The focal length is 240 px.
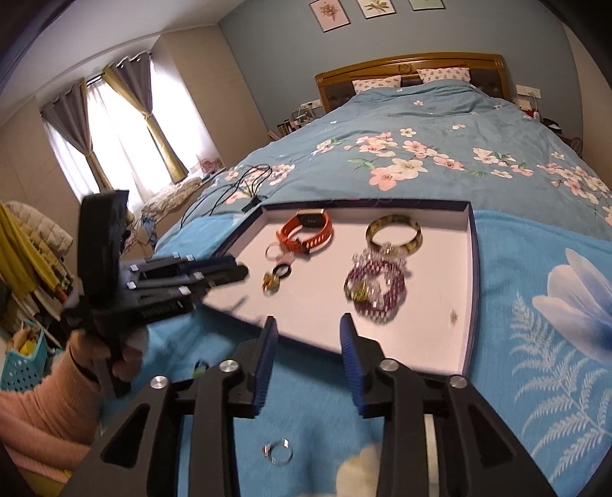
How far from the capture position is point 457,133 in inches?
26.03

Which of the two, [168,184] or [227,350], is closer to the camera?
[227,350]

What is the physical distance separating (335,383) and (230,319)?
11.7 centimetres

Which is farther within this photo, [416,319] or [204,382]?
[416,319]

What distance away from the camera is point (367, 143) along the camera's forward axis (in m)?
0.620

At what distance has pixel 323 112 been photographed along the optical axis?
2.093 meters

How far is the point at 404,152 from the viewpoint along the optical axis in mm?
542

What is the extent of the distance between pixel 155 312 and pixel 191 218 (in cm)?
88.1

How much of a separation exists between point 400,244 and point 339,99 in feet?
7.318

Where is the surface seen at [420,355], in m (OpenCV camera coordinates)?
(0.081, 0.065, 0.145)

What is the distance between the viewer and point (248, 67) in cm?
200.7

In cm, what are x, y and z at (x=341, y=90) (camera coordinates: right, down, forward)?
(32.2, -163.1, 173.7)

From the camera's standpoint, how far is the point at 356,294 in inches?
7.95

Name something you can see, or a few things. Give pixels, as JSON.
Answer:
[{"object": "silver ring", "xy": [279, 453]}]

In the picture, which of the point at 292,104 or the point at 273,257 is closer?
the point at 273,257

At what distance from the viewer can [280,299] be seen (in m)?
0.236

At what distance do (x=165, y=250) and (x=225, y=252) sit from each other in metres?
0.254

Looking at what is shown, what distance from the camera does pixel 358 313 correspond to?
19.3 centimetres
